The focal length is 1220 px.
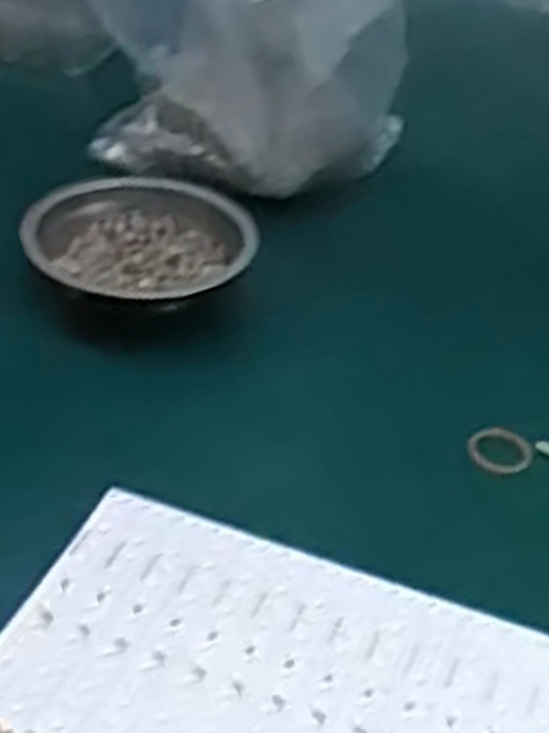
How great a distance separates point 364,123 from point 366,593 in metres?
0.39

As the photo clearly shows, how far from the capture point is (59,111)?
987mm

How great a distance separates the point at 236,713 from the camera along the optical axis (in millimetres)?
477

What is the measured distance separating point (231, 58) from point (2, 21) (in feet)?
0.79

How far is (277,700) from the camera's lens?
0.48 metres

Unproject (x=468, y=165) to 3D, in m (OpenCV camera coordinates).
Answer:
(0.128, -0.132, 0.794)

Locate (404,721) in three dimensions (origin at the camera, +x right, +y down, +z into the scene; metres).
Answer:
(0.051, 0.140, 0.479)

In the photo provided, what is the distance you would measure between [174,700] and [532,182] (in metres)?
0.47

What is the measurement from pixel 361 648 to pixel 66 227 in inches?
12.91

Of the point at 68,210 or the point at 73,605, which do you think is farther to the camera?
the point at 68,210

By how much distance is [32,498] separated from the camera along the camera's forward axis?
555 millimetres

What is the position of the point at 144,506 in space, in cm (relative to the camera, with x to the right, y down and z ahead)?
(-5.9, 6.4, 56.1)

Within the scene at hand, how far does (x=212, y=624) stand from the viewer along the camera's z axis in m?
0.51

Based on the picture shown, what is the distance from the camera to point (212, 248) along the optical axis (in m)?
0.72

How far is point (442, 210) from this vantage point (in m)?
0.78

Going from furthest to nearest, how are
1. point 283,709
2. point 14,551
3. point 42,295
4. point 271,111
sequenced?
point 271,111, point 42,295, point 14,551, point 283,709

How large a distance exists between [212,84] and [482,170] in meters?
0.19

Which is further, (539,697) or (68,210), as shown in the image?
(68,210)

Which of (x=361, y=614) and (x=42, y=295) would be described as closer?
(x=361, y=614)

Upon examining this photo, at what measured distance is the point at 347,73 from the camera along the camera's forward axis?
0.74 metres

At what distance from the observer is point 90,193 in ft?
2.38

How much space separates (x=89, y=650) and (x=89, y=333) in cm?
21.6

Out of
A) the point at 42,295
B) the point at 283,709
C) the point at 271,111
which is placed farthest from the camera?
the point at 271,111
